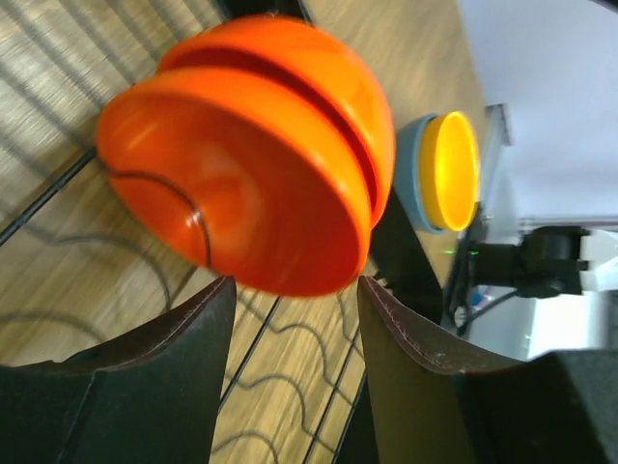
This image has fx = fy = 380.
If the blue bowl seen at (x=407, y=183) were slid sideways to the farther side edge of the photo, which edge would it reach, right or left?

left

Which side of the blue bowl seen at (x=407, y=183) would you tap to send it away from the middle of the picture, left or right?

left

